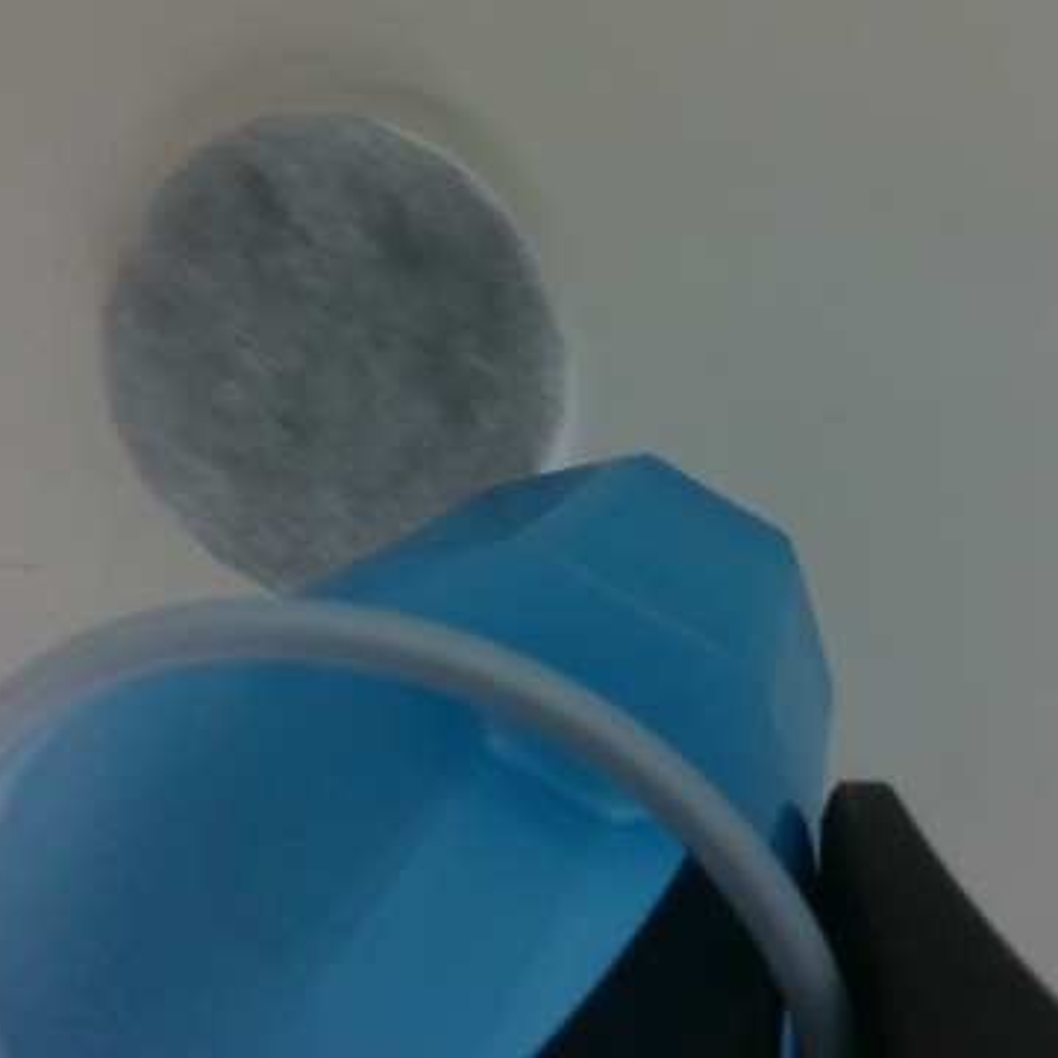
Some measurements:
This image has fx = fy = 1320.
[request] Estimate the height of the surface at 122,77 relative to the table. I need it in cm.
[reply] 0.0cm
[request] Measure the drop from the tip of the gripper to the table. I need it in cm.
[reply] 12.5cm
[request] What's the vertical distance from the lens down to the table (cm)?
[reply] 23.8cm
